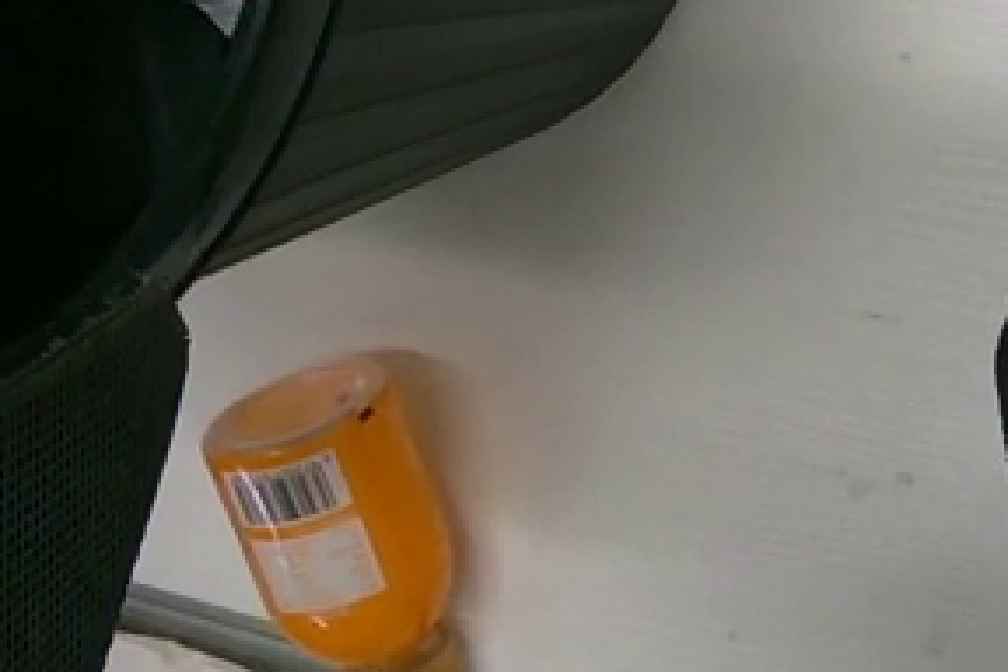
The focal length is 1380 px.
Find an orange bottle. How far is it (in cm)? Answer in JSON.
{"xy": [327, 526], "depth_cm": 42.2}
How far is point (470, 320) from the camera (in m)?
0.47
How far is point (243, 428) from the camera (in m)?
0.43
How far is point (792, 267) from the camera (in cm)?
43.5
